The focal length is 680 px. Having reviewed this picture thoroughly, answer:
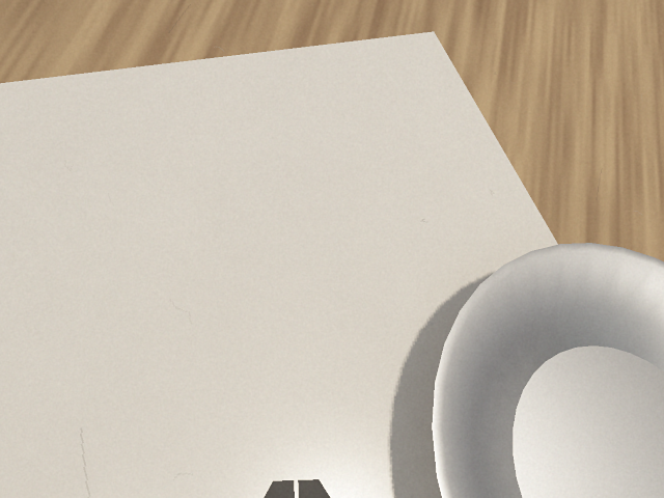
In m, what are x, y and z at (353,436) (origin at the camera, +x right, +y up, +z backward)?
(0.006, -0.052, -0.188)

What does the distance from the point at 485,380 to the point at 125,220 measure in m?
0.114

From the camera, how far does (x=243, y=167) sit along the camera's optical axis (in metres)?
0.218

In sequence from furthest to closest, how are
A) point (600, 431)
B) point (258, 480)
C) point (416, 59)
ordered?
point (416, 59) → point (600, 431) → point (258, 480)

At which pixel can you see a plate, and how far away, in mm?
[587,382], 217 mm

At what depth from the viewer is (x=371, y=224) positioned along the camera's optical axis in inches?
8.80

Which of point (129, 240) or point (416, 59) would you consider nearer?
point (129, 240)

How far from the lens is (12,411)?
16.3 centimetres

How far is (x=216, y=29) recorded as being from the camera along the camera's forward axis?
243 millimetres

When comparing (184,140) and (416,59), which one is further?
(416,59)

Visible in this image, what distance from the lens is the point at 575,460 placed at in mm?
203

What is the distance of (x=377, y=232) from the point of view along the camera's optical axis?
223 mm

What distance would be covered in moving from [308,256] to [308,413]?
0.049 metres

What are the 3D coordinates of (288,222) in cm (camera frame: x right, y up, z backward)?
(-1.4, 0.8, -21.4)

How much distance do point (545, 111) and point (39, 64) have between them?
0.192m

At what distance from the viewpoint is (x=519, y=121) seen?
0.271 m

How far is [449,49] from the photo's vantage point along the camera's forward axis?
278 mm

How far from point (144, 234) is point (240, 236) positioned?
0.029 m
